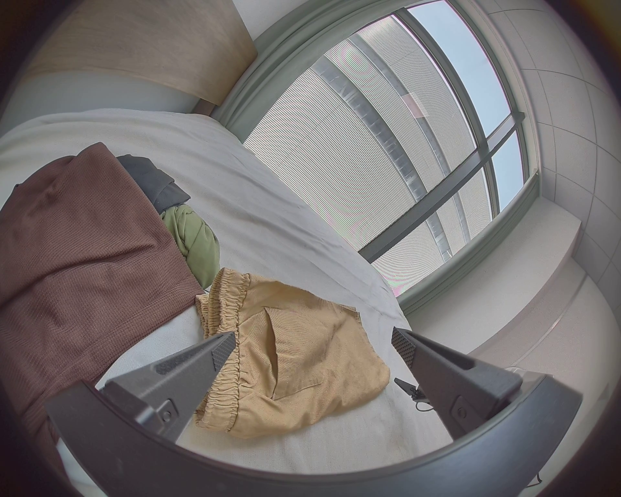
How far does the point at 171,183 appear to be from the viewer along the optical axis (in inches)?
8.26

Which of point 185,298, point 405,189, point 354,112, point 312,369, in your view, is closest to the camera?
point 185,298

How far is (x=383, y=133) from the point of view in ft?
3.275

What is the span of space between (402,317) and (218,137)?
155.3 cm

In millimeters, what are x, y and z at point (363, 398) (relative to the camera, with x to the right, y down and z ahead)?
(105, 293, 253)

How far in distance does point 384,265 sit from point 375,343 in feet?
3.795

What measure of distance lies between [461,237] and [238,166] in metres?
2.069

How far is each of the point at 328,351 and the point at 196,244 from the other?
0.925 ft

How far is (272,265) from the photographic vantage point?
370 mm

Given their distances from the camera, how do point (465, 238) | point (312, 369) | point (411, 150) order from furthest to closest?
point (465, 238) > point (411, 150) > point (312, 369)

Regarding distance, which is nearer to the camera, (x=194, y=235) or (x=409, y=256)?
(x=194, y=235)

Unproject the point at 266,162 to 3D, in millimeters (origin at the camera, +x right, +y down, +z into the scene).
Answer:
(-301, -590, 1046)

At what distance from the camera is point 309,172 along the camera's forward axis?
3.678ft

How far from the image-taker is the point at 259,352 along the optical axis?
163 mm

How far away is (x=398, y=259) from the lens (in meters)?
1.498

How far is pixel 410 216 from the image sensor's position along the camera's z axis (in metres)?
1.330

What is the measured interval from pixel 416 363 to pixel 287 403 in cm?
17.3

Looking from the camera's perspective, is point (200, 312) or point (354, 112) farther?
point (354, 112)

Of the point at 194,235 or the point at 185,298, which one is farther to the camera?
the point at 194,235

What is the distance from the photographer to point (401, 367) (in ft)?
1.697

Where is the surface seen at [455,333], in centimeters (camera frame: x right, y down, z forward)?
(156.6, 91.2, 132.8)

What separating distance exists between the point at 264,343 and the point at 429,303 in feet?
7.265

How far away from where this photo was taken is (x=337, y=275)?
2.084 ft
